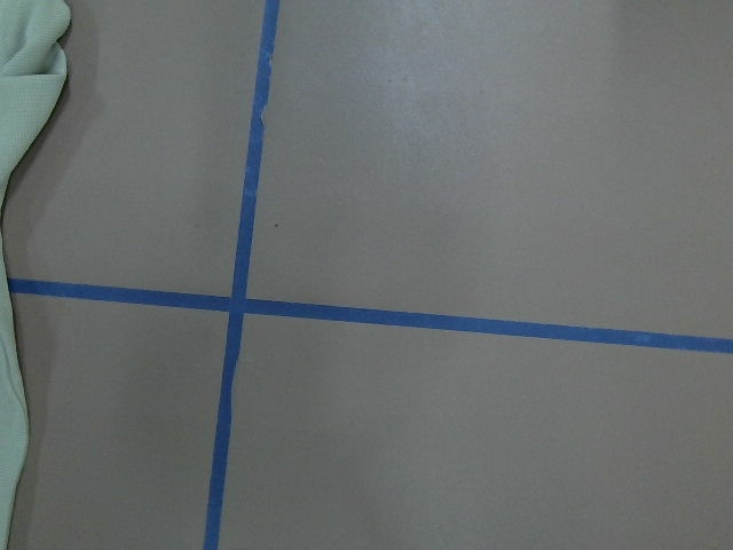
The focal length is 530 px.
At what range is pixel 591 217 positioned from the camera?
37.2cm

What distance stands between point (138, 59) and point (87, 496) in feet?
0.991

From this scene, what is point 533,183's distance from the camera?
0.373m

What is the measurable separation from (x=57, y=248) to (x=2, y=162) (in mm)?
67

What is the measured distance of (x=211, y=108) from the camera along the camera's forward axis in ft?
1.221

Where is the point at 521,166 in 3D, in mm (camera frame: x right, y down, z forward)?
(108, -75, 374)

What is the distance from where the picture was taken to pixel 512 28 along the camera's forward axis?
381 mm

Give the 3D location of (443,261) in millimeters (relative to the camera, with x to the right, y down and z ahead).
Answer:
(53, -8, 368)

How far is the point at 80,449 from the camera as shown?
354 mm

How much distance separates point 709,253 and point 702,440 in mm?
130

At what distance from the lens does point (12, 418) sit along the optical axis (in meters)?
0.351

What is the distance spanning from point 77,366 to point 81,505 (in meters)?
0.093

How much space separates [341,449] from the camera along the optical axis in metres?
0.358

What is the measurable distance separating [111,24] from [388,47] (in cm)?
19.7

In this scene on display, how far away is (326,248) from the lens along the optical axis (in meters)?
0.367

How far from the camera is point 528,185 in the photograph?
0.373 metres

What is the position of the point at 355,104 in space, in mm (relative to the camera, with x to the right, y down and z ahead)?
(-9, -119, 375)

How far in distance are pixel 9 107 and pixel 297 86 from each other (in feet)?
0.632
